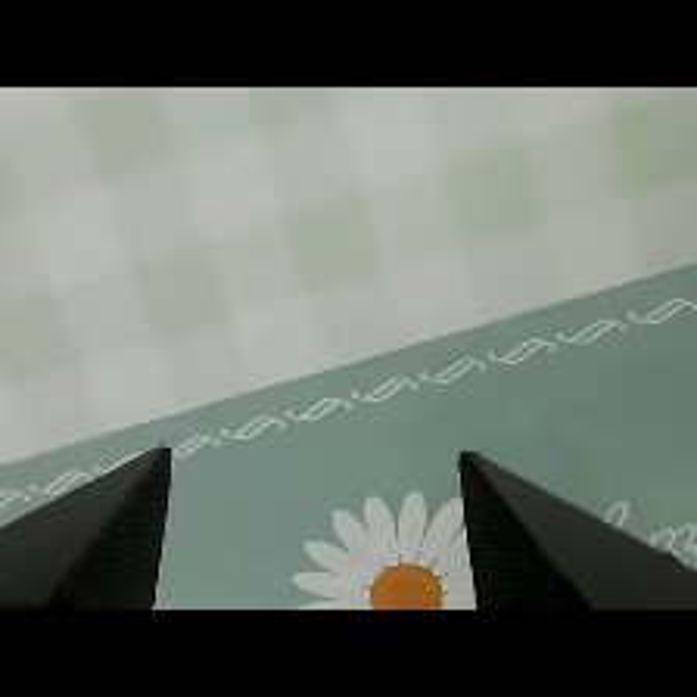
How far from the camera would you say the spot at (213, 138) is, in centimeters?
35.4 cm.
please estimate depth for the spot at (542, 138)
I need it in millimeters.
350 mm.
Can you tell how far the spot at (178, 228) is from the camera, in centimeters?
36.3 cm.
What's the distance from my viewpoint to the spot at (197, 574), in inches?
15.8 in.
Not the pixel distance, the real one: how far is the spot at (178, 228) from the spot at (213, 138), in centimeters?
4.6 cm.
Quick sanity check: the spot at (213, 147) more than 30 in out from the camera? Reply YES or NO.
NO.
